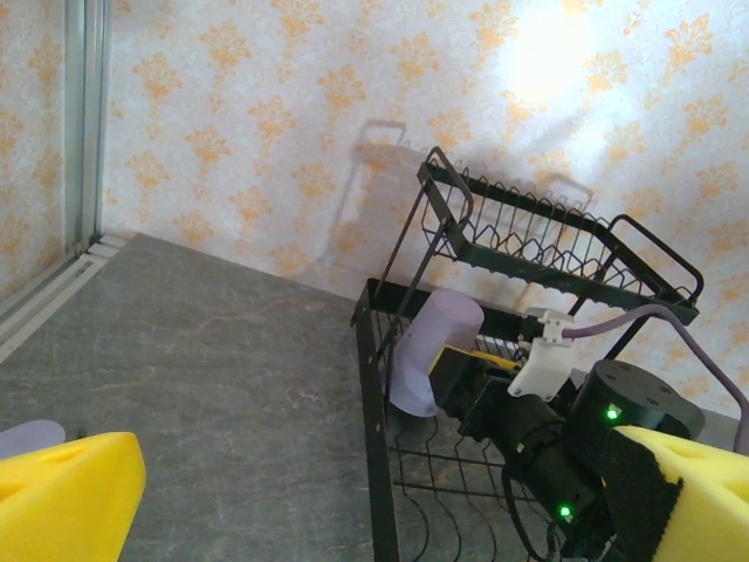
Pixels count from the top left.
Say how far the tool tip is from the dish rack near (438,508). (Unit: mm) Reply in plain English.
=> The separation between the fingertips and the dish rack near (438,508) measures 394 millimeters.
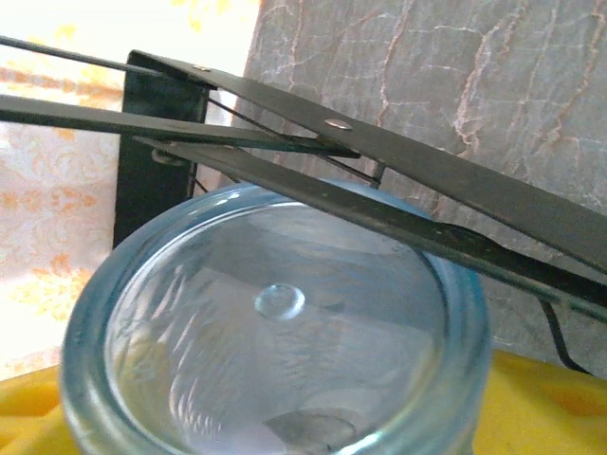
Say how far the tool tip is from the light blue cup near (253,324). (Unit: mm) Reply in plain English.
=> The separation between the fingertips and the light blue cup near (253,324) measures 19 millimeters.
